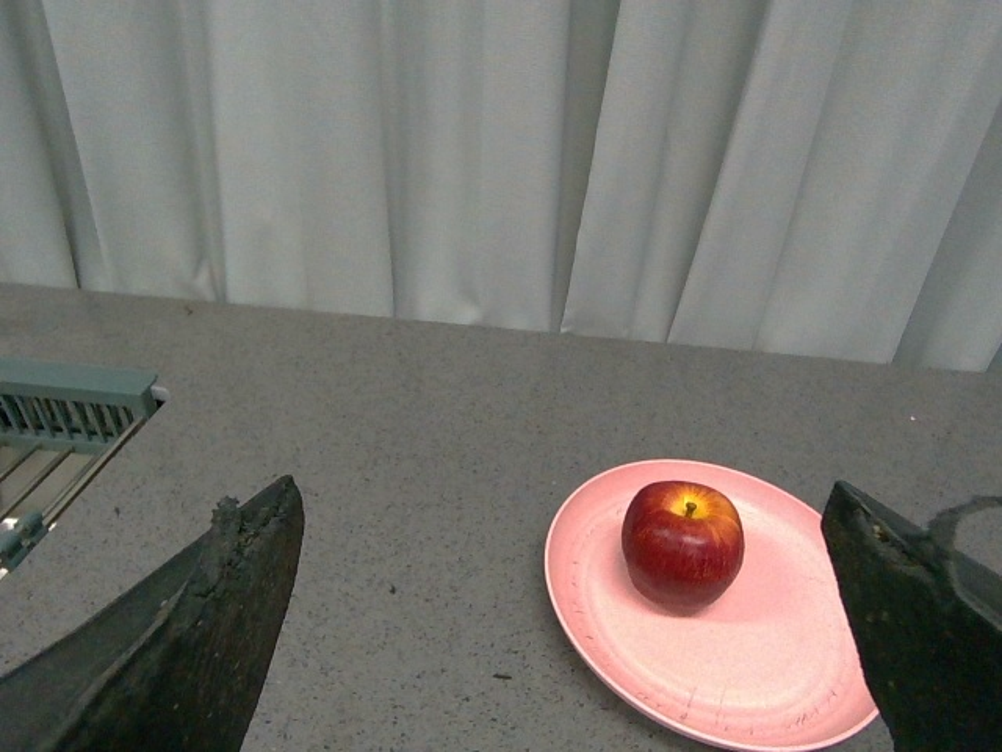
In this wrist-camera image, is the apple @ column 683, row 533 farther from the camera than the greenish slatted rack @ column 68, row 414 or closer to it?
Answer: Closer.
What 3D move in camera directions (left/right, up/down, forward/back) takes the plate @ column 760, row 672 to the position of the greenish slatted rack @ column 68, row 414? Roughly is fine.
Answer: Left 23 inches, up 6 inches, forward 9 inches.
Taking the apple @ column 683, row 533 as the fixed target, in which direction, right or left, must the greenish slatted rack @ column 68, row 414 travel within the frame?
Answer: Right.
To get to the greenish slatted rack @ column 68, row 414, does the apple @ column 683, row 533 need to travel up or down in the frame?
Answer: Up.
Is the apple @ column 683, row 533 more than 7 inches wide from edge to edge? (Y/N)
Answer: N.
